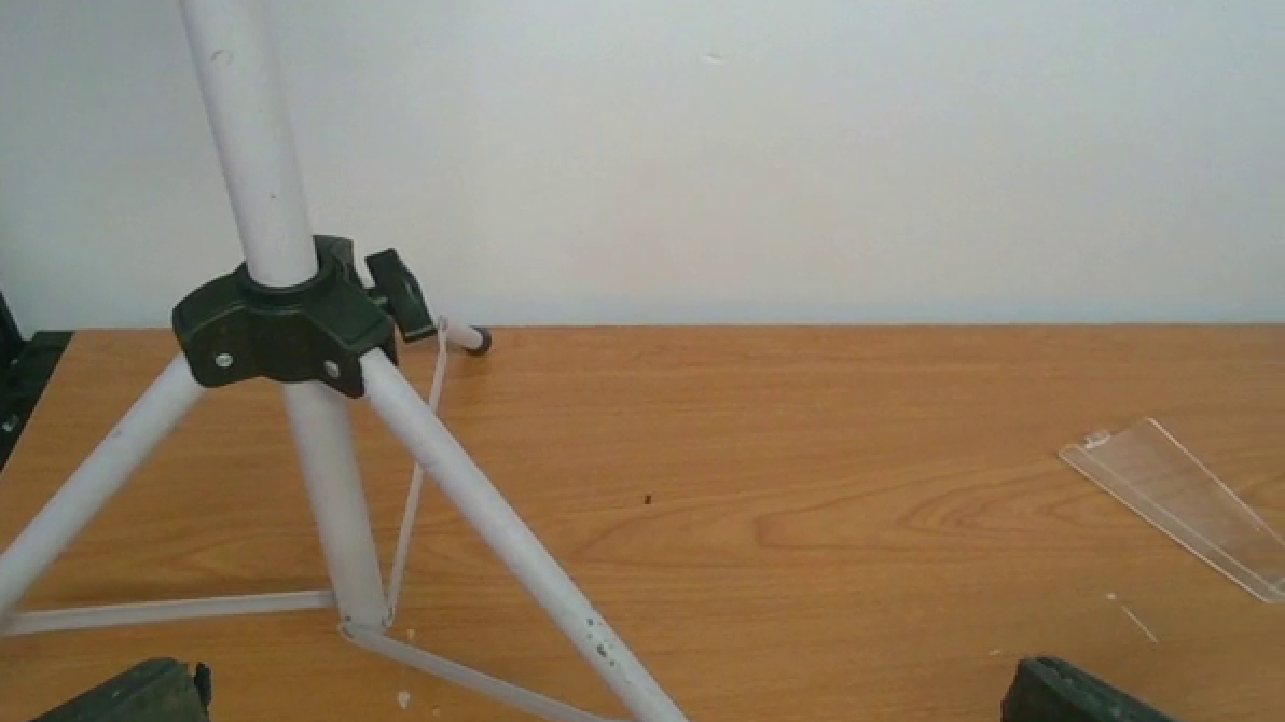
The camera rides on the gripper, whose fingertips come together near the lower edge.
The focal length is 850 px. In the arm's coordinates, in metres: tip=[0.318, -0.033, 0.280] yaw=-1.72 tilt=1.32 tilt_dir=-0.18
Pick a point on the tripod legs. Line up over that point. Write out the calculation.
Tripod legs: at (488, 531)
Where the gripper would land: below the picture
Offset right in the picture ≈ -0.022 m
Offset up in the picture ≈ 0.119 m
Picture right, in the arm's axes = (cos(yaw), sin(yaw)) = (cos(-1.72), sin(-1.72)) = (-0.149, -0.989)
Picture up, in the arm's axes = (-sin(yaw), cos(yaw)) = (0.989, -0.149)
Move = offset right × picture right + offset up × picture up = -0.022 × (-0.149, -0.989) + 0.119 × (0.989, -0.149) = (0.121, 0.004) m
New position = tip + move = (0.318, -0.033) + (0.121, 0.004) = (0.439, -0.029) m
Distance to move = √(0.121² + 0.004²) = 0.121 m
Already lined up (within 0.02 m)? 0.121 ≥ 0.02, so no
